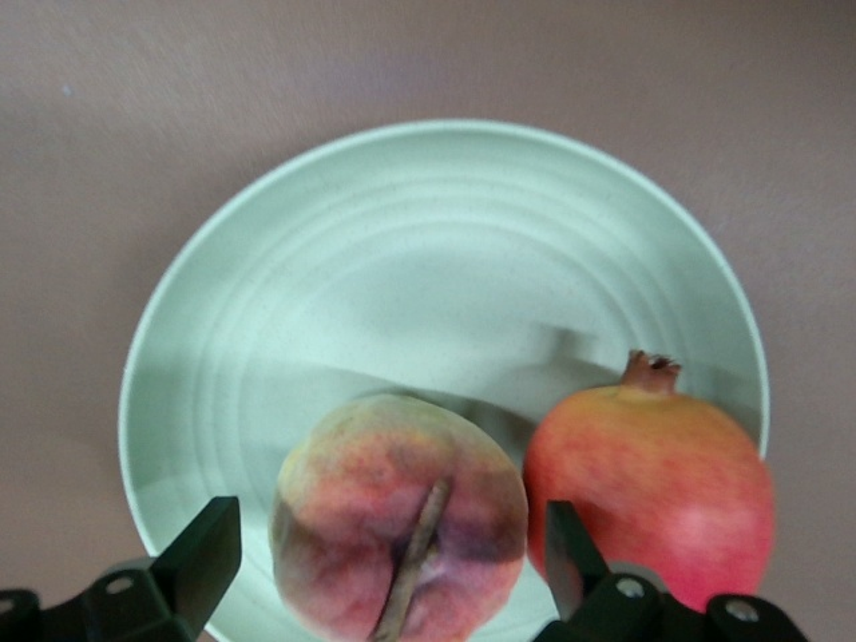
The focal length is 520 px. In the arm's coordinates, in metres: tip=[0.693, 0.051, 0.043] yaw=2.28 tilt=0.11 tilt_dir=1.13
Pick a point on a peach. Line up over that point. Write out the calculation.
Peach: at (397, 535)
Where the gripper would land: (397, 511)
Offset right in the image ≈ 0.000 m
Offset up in the image ≈ 0.006 m (measured parallel to the ground, though from here the point appears below the landing spot)
Image right, in the arm's axes = (cos(yaw), sin(yaw)) = (cos(2.28), sin(2.28)) = (-0.651, 0.759)
Image up, in the arm's axes = (-sin(yaw), cos(yaw)) = (-0.759, -0.651)
Move = offset right × image right + offset up × image up = 0.000 × (-0.651, 0.759) + 0.006 × (-0.759, -0.651) = (-0.005, -0.004) m
New position = tip + move = (0.693, 0.051) + (-0.005, -0.004) = (0.688, 0.047) m
Distance to move = √((-0.005)² + (-0.004)²) = 0.006 m
Lined up already (within 0.02 m)? 0.006 < 0.02, so yes
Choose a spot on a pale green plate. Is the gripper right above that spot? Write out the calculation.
Pale green plate: at (400, 228)
Where the gripper would land: (397, 511)
Offset right in the image ≈ 0.003 m
Offset up in the image ≈ 0.086 m
Image right, in the arm's axes = (cos(yaw), sin(yaw)) = (cos(2.28), sin(2.28)) = (-0.651, 0.759)
Image up, in the arm's axes = (-sin(yaw), cos(yaw)) = (-0.759, -0.651)
Move = offset right × image right + offset up × image up = 0.003 × (-0.651, 0.759) + 0.086 × (-0.759, -0.651) = (-0.067, -0.054) m
New position = tip + move = (0.693, 0.051) + (-0.067, -0.054) = (0.626, -0.003) m
Distance to move = √((-0.067)² + (-0.054)²) = 0.086 m
Lined up (within 0.02 m)? 0.086 ≥ 0.02, so no
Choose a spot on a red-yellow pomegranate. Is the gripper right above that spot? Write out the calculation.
Red-yellow pomegranate: at (656, 487)
Where the gripper would land: (397, 511)
Offset right in the image ≈ 0.073 m
Offset up in the image ≈ 0.016 m
Image right, in the arm's axes = (cos(yaw), sin(yaw)) = (cos(2.28), sin(2.28)) = (-0.651, 0.759)
Image up, in the arm's axes = (-sin(yaw), cos(yaw)) = (-0.759, -0.651)
Move = offset right × image right + offset up × image up = 0.073 × (-0.651, 0.759) + 0.016 × (-0.759, -0.651) = (-0.060, 0.045) m
New position = tip + move = (0.693, 0.051) + (-0.060, 0.045) = (0.633, 0.096) m
Distance to move = √((-0.060)² + 0.045²) = 0.075 m
Lined up (within 0.02 m)? 0.075 ≥ 0.02, so no
